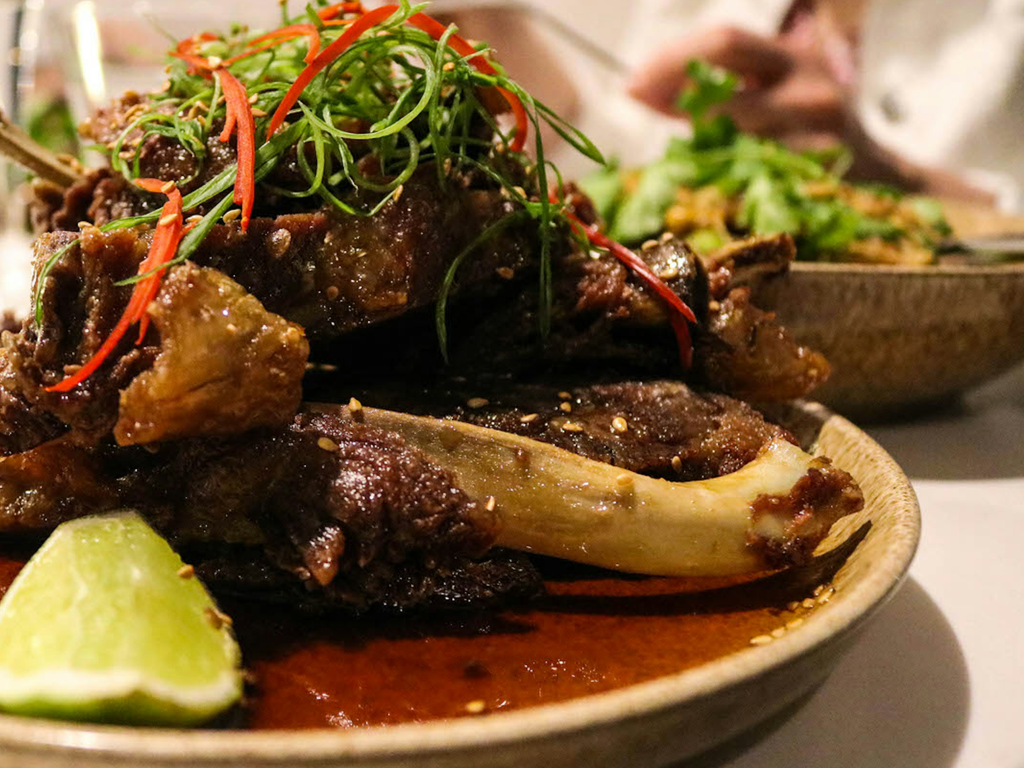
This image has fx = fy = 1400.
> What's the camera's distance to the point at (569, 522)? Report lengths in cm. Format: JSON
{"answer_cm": 28.9}
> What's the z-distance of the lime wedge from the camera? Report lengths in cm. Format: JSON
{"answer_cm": 23.1}
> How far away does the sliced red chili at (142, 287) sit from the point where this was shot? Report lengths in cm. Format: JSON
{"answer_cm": 27.4}
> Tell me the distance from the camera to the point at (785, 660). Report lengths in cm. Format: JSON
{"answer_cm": 22.5}
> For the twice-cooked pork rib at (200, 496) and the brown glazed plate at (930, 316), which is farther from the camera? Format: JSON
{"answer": "brown glazed plate"}
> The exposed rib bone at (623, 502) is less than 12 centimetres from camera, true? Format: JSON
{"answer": false}
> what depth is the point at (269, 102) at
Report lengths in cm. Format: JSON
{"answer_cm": 31.8}
